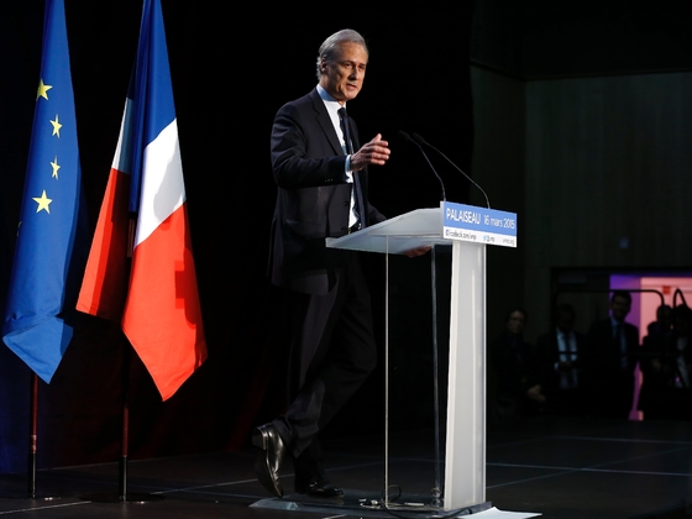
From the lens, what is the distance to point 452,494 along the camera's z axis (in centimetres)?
610

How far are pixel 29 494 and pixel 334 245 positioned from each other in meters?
1.41

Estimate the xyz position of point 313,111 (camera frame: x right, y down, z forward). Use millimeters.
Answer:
(-102, -460, 6934)

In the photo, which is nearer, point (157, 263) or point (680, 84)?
point (157, 263)

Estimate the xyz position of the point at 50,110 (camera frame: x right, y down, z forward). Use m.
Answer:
(-0.94, -0.47, 7.07)

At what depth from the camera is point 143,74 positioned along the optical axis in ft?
23.5

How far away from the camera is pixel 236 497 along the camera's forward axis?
724cm

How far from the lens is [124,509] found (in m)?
6.53

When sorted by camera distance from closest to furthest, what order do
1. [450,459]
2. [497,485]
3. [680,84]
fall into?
[450,459], [497,485], [680,84]

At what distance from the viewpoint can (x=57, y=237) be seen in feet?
23.1

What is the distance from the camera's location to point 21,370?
8.52 m

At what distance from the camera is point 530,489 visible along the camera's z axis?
25.2ft

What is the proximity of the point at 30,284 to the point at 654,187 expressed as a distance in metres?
14.6

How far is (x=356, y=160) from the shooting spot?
622cm

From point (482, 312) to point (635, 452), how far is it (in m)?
4.33

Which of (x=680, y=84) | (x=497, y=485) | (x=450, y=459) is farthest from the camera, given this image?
(x=680, y=84)

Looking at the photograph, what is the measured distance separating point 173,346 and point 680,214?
14045 millimetres

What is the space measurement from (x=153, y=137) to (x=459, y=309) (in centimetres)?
141

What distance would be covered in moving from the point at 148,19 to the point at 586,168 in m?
14.8

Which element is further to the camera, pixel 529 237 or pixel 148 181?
pixel 529 237

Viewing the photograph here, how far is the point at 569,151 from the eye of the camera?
21.9m

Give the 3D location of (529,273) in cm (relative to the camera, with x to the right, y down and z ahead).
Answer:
(180, 14, 2182)

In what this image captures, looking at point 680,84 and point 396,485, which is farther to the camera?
point 680,84
